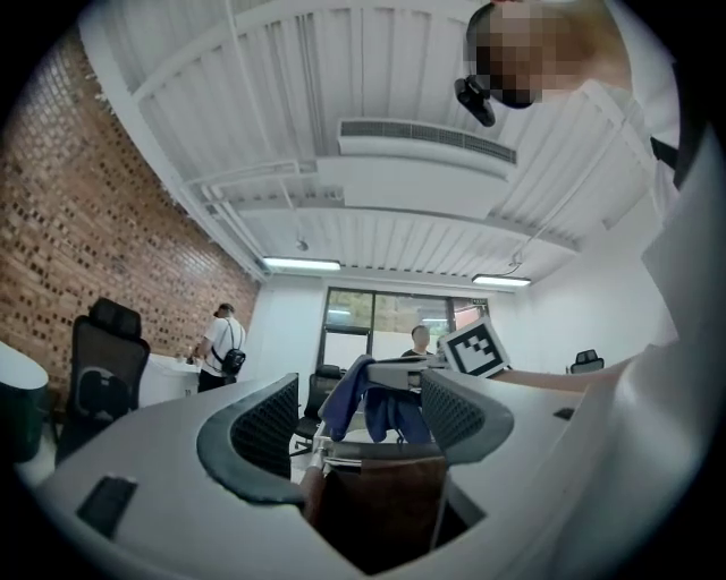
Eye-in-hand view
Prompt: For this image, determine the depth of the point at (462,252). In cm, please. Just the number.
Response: 260

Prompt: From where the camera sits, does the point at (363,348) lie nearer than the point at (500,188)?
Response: No

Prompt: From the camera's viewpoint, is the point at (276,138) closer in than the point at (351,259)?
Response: Yes

